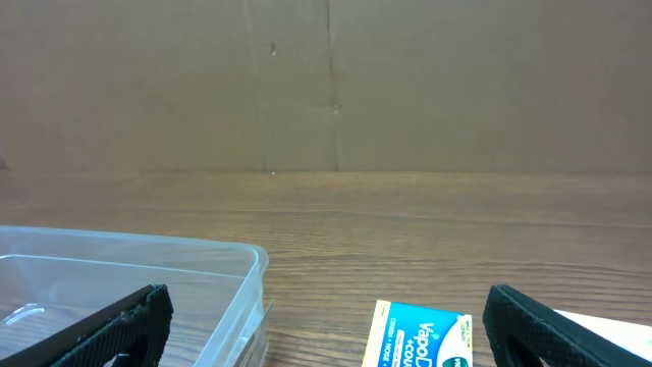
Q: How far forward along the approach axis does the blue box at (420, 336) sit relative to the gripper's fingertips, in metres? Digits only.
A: 0.118
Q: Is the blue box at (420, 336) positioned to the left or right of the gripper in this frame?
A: right
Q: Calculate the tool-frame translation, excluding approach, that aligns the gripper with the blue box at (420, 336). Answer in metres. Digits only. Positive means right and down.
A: 0.077, 0.152
